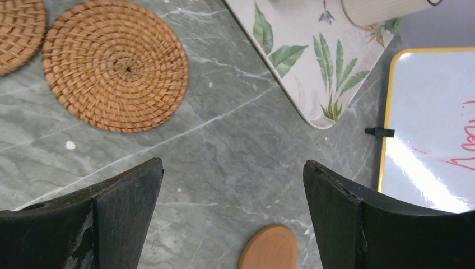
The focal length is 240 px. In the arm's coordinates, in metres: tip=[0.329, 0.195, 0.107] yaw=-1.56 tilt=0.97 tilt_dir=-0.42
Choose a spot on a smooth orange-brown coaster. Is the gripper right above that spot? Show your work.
Smooth orange-brown coaster: pixel (271, 249)
Where the gripper would land: (182, 150)
Gap right in the picture ≈ 0.110 m
Gap up in the picture ≈ -0.126 m
Picture right, in the arm's axes = (cos(yaw), sin(yaw)) = (cos(-1.56), sin(-1.56)) = (0.011, -1.000)
Picture up, in the arm's axes = (-sin(yaw), cos(yaw)) = (1.000, 0.011)
Move = gap right × picture right + gap up × picture up = 0.110 × (0.011, -1.000) + (-0.126) × (1.000, 0.011) = (-0.125, -0.111) m
Goal = tip + move = (0.329, 0.195) + (-0.125, -0.111) = (0.204, 0.084) m
Distance to move = √((-0.125)² + (-0.111)²) = 0.167 m
Lined up (within 0.02 m)? 0.167 ≥ 0.02, so no
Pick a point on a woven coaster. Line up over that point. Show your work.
Woven coaster: pixel (116, 65)
Where the gripper would land: (182, 150)
Gap right in the picture ≈ -0.057 m
Gap up in the picture ≈ 0.072 m
Picture right, in the arm's axes = (cos(yaw), sin(yaw)) = (cos(-1.56), sin(-1.56)) = (0.011, -1.000)
Picture up, in the arm's axes = (-sin(yaw), cos(yaw)) = (1.000, 0.011)
Move = gap right × picture right + gap up × picture up = -0.057 × (0.011, -1.000) + 0.072 × (1.000, 0.011) = (0.071, 0.058) m
Goal = tip + move = (0.329, 0.195) + (0.071, 0.058) = (0.400, 0.253) m
Distance to move = √(0.071² + 0.058²) = 0.092 m
Lined up already (within 0.02 m)? 0.092 ≥ 0.02, so no
